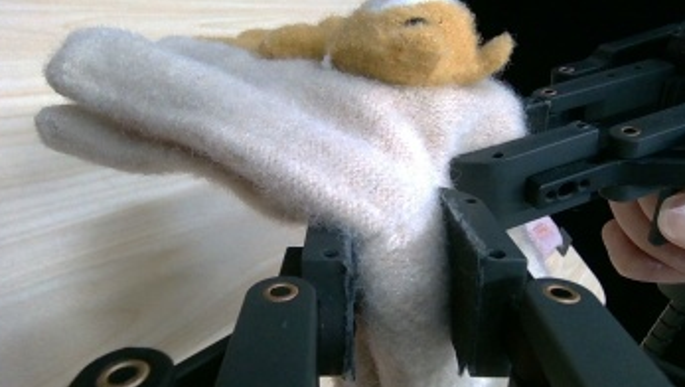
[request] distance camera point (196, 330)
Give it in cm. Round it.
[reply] 22cm
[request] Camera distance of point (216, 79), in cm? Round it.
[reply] 10cm
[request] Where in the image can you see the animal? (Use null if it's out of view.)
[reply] (403, 36)
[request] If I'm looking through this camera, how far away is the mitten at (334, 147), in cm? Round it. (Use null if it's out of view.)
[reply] 9cm
